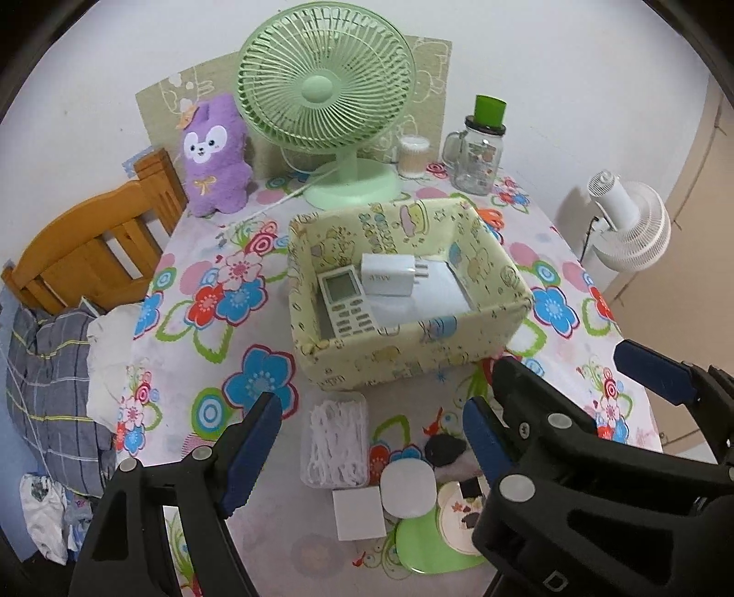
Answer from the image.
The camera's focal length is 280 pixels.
Operator: Let me know the depth of the green desk fan at (325, 92).
Robot: 227 millimetres
Operator: Let me know the depth of the white charger plug at (390, 276).
Robot: 290 millimetres
Operator: Let me know the depth of the yellow patterned storage box at (413, 356).
Robot: 221 millimetres
Operator: Let me know the depth of the round white case at (408, 488).
Robot: 204 millimetres
Operator: Let me know the depth of the black car key at (444, 449).
Robot: 235 millimetres
Operator: Let me know the depth of the white remote at (345, 300).
Robot: 295 millimetres
